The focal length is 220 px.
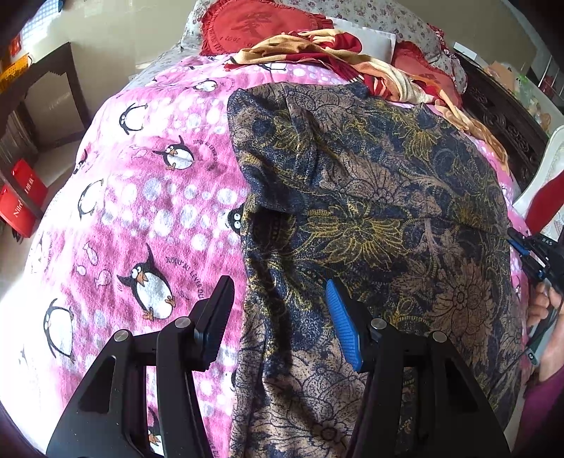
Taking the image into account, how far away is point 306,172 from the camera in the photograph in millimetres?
194

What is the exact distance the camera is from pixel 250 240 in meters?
0.161

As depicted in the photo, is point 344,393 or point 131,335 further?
point 344,393

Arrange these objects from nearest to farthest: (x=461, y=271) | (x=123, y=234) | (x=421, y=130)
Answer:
1. (x=123, y=234)
2. (x=461, y=271)
3. (x=421, y=130)

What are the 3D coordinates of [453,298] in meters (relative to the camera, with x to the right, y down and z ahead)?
(0.189, 0.073, 0.170)

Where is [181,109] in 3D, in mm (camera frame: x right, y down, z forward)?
(-121, -150, 220)

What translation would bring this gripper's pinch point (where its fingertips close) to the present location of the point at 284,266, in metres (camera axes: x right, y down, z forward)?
(0.005, -0.006, 0.039)

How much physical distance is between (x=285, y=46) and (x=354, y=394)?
1.481 feet

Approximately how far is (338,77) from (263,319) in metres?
0.366

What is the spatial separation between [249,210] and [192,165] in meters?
0.087

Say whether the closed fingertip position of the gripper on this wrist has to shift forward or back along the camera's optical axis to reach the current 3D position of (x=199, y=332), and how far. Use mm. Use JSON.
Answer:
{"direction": "back", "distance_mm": 59}

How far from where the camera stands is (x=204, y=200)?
0.188 metres

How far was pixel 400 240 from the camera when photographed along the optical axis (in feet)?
0.642

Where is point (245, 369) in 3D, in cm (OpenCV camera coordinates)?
(-2.3, 9.8, 12.9)

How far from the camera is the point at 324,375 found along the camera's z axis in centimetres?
13.0

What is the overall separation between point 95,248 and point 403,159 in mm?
331

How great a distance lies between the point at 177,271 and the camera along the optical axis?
6.20 inches

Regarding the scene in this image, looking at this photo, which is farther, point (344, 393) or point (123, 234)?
point (123, 234)

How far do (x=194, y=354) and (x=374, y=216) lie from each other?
190mm

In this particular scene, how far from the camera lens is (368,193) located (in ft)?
0.650

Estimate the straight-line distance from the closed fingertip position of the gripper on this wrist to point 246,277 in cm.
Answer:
4.5

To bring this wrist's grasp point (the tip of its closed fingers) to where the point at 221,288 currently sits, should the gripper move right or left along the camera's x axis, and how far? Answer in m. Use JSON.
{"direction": "left", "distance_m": 0.028}

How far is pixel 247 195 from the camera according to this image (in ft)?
0.605

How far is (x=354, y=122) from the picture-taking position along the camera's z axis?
8.71 inches

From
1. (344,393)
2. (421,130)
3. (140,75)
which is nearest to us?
(344,393)

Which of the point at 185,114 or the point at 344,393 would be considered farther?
the point at 185,114

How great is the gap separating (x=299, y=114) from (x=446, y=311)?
257 millimetres
